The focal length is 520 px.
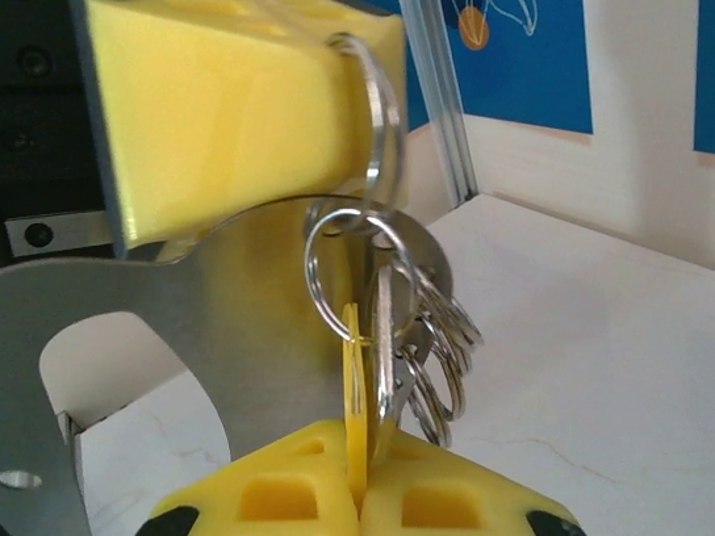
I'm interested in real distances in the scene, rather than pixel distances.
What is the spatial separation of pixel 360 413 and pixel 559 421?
459mm

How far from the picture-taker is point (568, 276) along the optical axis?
24.97 inches

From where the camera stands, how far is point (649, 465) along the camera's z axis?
1.364 feet

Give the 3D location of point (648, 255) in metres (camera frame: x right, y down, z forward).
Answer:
(0.350, -0.015, 0.619)

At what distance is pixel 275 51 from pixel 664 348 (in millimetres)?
551

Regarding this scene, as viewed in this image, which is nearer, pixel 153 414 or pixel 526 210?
pixel 153 414

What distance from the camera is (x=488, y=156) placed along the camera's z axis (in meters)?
0.840

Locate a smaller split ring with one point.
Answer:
[321,280]

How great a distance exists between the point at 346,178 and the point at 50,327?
0.069 meters

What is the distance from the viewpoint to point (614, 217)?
673mm

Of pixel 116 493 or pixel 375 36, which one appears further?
pixel 116 493

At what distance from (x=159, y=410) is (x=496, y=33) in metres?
0.667

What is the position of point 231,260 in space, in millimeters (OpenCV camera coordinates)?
(-22, -1, 91)

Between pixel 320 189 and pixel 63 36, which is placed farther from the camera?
pixel 63 36

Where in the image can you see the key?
(354, 392)

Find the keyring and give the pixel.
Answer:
(384, 319)

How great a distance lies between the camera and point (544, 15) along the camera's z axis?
60.8cm

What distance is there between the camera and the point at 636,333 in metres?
0.530

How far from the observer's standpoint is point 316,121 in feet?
0.200

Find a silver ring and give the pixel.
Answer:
(380, 109)

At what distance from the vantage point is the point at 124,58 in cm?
6.5
